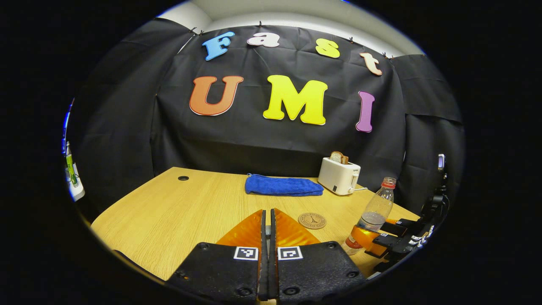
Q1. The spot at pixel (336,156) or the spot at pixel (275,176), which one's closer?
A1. I'd say the spot at pixel (336,156).

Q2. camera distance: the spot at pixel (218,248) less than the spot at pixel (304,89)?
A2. yes

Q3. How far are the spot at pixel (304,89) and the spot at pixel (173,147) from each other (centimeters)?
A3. Around 81.9 cm, point to point.

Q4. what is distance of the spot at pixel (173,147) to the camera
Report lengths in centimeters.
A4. I'd estimate 64.5 cm.

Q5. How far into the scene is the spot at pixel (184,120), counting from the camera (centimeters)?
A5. 61.8 cm, roughly.

